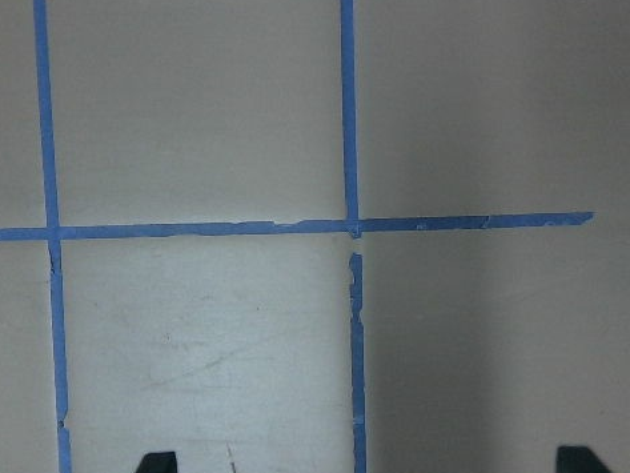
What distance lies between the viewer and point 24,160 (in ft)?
1.599

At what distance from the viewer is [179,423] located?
498 mm

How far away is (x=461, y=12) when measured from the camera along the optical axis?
1.549ft

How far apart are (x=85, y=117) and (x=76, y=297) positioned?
5.62 inches

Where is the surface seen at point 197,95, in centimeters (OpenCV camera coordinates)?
(-9.1, -11.0, 48.1)

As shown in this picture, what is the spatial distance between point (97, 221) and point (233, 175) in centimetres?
11.4

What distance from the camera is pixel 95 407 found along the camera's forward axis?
1.637ft

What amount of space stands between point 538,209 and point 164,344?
313mm

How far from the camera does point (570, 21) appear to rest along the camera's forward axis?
47.0 cm

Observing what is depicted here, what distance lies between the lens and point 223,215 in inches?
19.16

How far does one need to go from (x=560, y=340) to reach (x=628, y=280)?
7.0cm

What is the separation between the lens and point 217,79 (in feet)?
1.574

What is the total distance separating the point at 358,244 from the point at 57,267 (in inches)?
9.46

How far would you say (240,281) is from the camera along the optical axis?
48.9 cm

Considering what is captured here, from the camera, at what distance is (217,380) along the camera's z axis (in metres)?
0.495

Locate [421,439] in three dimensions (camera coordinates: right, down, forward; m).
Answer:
(0.085, 0.162, 0.494)

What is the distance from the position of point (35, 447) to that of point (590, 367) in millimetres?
451

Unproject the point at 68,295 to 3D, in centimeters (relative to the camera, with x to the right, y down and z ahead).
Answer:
(-19.7, 4.7, 49.4)
